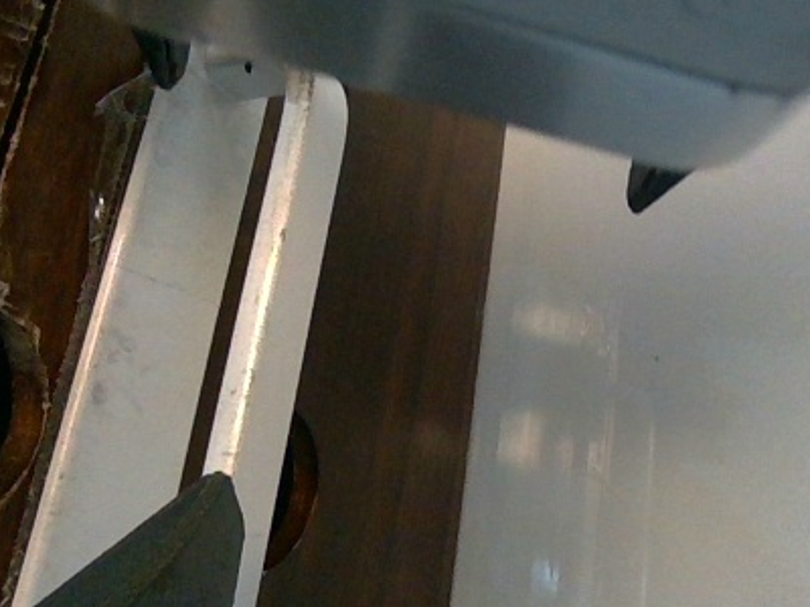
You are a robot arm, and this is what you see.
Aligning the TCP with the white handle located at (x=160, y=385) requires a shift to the left.
